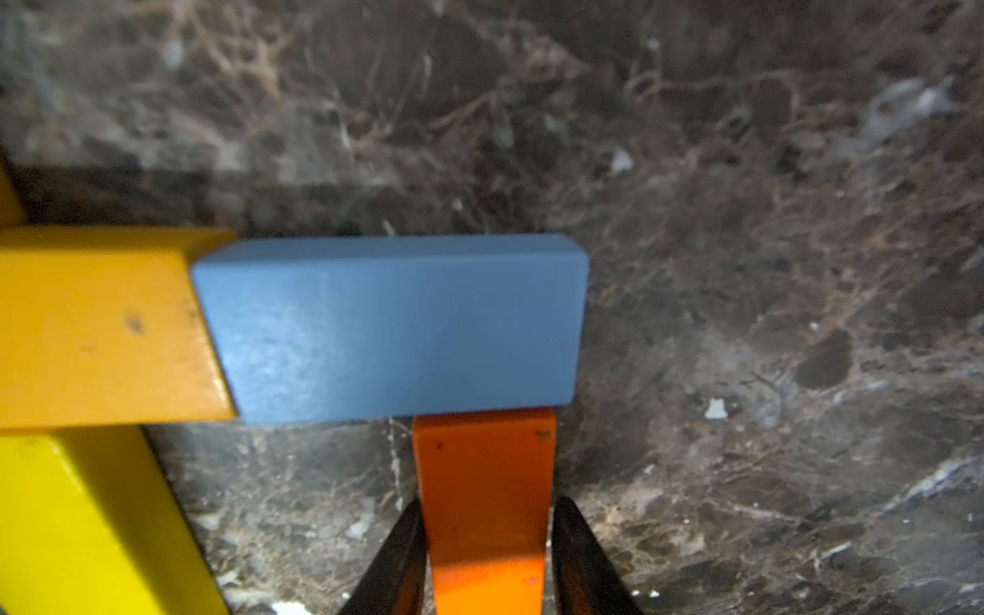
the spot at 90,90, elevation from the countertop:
0 mm
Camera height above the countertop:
67 mm
